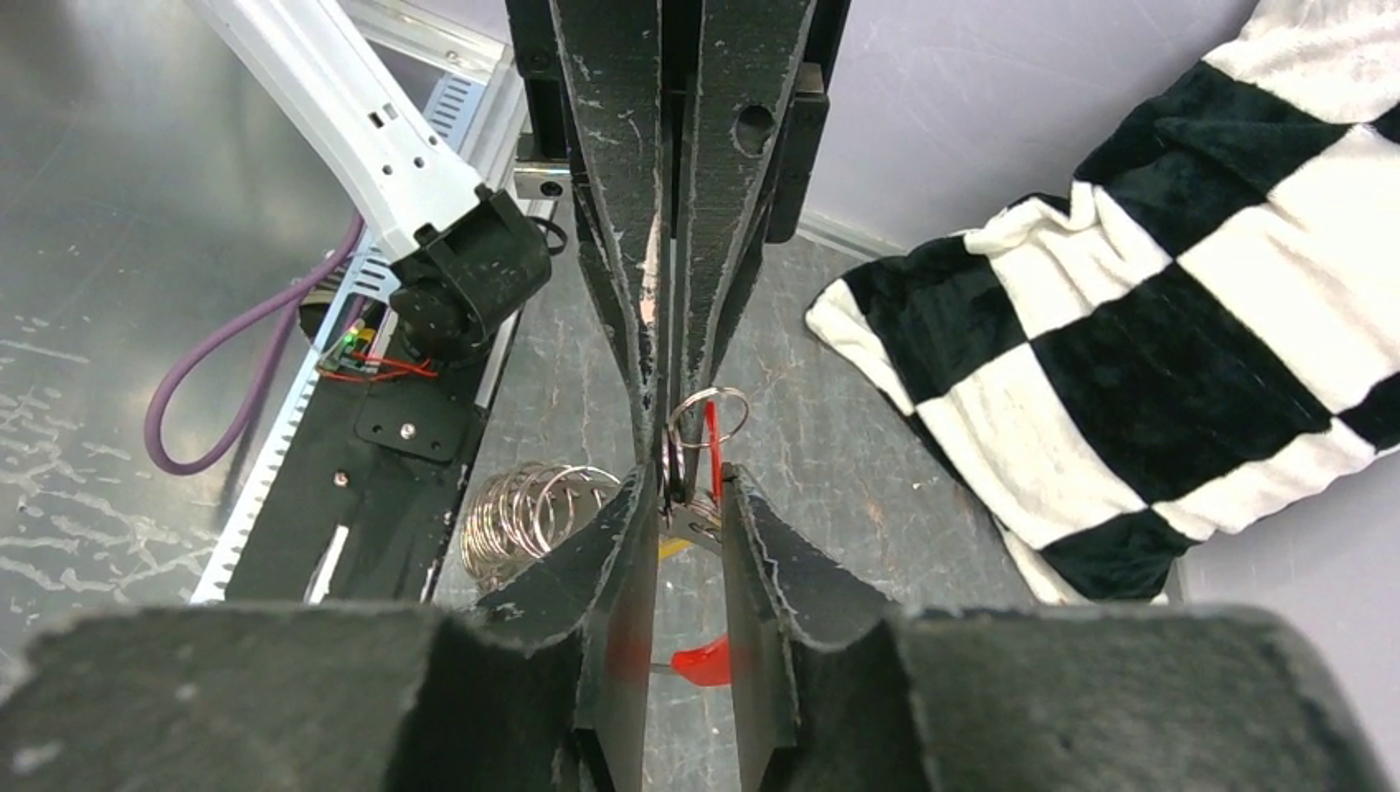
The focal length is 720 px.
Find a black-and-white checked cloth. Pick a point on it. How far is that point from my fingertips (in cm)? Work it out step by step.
Where the fingertips would meet: pixel (688, 478), depth ~ 15.0 cm
Black-and-white checked cloth: pixel (1130, 345), depth ~ 53.2 cm
Ahead = object depth - fingertip depth = 53.2 - 15.0 = 38.2 cm
Right of the fingertips ~ 32.7 cm
Down from the fingertips ~ -5.6 cm
Total distance = sqrt(ahead**2 + right**2 + down**2) = sqrt(38.2**2 + 32.7**2 + (-5.6)**2) = 50.6 cm
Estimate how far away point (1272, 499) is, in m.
0.548
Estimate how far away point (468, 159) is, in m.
0.609
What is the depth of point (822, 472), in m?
0.617
